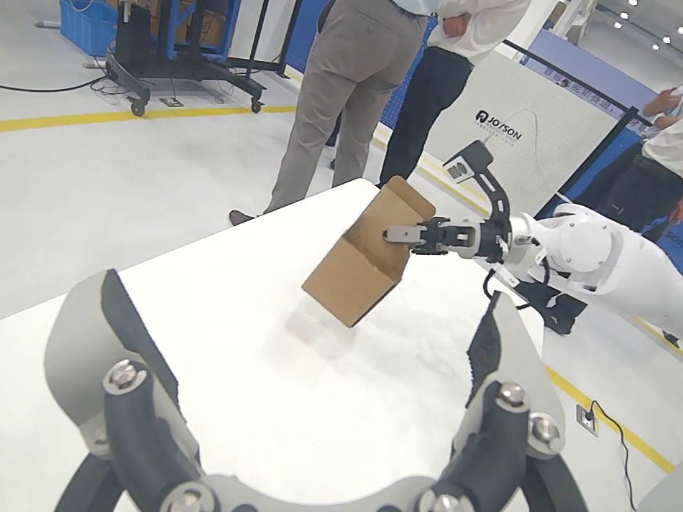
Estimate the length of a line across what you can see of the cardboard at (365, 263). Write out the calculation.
True size ≈ 20.0 cm
Opposite edges: (326, 310), (423, 197)
Size in the image = √((423 - 326)² + (310 - 197)²) = 149 px
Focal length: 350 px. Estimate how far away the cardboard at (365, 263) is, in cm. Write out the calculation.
Depth = focal length × true size / size in the image = 350 × 20.0 / 149 = 47.0 cm
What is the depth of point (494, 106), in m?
2.75
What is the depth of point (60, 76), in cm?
193.0
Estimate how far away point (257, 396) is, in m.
0.39
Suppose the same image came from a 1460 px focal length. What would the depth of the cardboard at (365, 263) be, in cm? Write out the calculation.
Depth = focal length × true size / size in the image = 1460 × 20.0 / 149 = 196.0 cm
